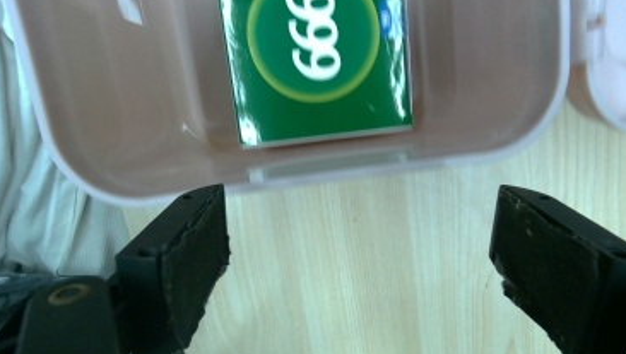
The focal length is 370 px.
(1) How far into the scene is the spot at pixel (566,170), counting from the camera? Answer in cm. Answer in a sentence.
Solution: The spot at pixel (566,170) lies at roughly 24.6 centimetres from the camera.
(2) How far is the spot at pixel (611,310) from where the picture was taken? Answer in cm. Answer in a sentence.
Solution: The spot at pixel (611,310) lies at roughly 6.3 centimetres from the camera.
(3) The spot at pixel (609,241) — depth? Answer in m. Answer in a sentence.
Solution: The estimated depth of the spot at pixel (609,241) from the camera is 0.065 metres.
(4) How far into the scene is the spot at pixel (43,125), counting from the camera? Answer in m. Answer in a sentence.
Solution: The range from the camera to the spot at pixel (43,125) is 0.107 metres.
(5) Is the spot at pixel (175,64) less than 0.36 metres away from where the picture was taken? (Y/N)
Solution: Y
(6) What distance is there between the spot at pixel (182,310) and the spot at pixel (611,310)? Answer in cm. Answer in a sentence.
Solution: A string stretched from the spot at pixel (182,310) to the spot at pixel (611,310) would measure 7.9 centimetres.
